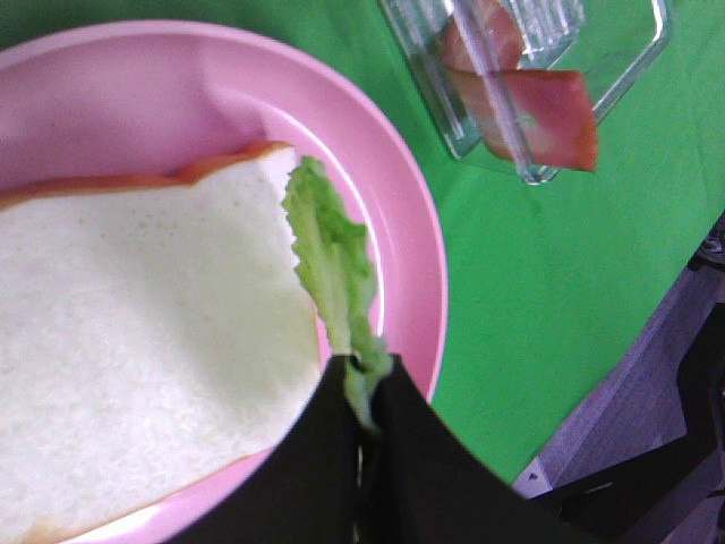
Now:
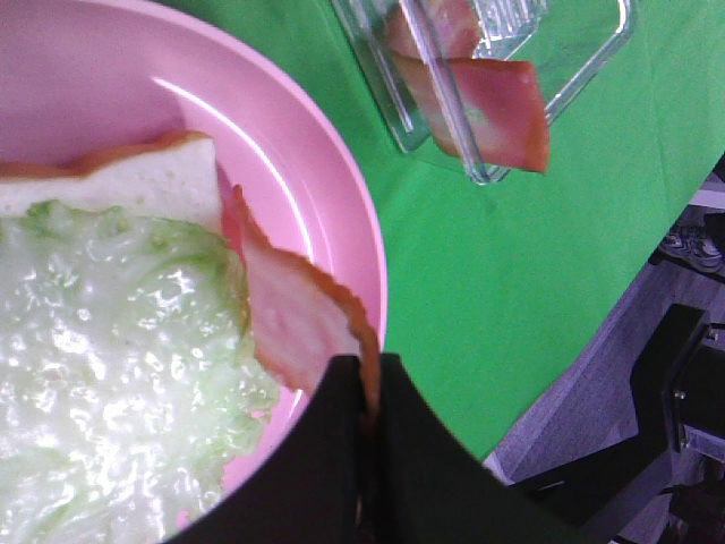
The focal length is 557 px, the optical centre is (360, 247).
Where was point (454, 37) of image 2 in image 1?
[500, 51]
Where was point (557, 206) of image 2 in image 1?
[600, 207]
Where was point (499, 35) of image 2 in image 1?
[540, 47]
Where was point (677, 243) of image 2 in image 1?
[718, 247]
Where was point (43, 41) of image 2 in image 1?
[159, 68]
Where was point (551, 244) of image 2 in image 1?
[594, 244]
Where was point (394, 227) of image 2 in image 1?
[447, 228]
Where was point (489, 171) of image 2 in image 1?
[540, 172]
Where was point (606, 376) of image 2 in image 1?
[648, 386]
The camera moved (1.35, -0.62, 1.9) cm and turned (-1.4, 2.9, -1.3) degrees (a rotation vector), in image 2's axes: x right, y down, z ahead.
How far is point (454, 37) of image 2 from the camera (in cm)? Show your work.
Same point in image 1: (500, 51)
Lens distortion: small
Without the rotation = (500, 51) rotated by (1.4, -2.9, 1.3) degrees = (476, 41)
Disparity in x = 476 - 454 = 22 px
Pixels from centre = 476 - 360 = 116 px
Depth = (focal length * move right - pixels from centre * move ahead) / disparity = (557 * 1.35 - 116 * 1.9) / 22 = (751.95 - 220.4) / 22 = 531.55 / 22 = 24.2 cm
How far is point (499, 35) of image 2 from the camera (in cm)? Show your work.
Same point in image 1: (540, 47)
Lens distortion: small
Without the rotation = (540, 47) rotated by (1.4, -2.9, 1.3) degrees = (515, 38)
Disparity in x = 515 - 499 = 16 px
Pixels from centre = 515 - 360 = 155 px
Depth = (focal length * move right - pixels from centre * move ahead) / disparity = (557 * 1.35 - 155 * 1.9) / 16 = (751.95 - 294.5) / 16 = 457.45 / 16 = 28.6 cm
